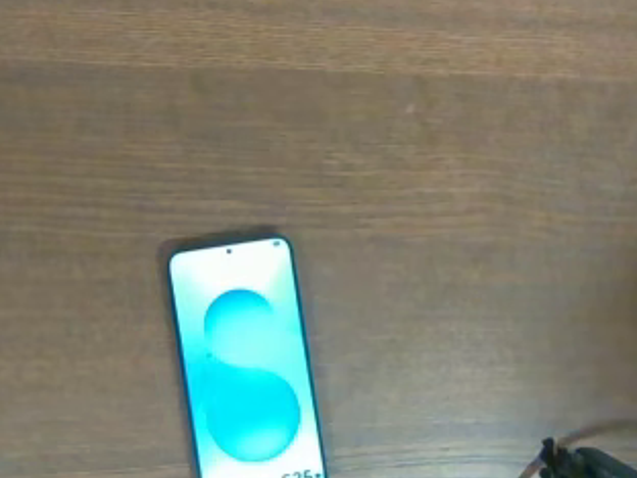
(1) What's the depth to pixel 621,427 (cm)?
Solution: approx. 44.9 cm
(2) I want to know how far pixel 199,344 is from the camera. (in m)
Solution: approx. 0.386 m
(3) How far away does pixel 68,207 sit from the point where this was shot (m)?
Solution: approx. 0.380 m
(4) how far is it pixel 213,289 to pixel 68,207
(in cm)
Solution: approx. 9.9 cm
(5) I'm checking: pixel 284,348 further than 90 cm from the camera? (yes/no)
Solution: no
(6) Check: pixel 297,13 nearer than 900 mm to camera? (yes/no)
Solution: yes
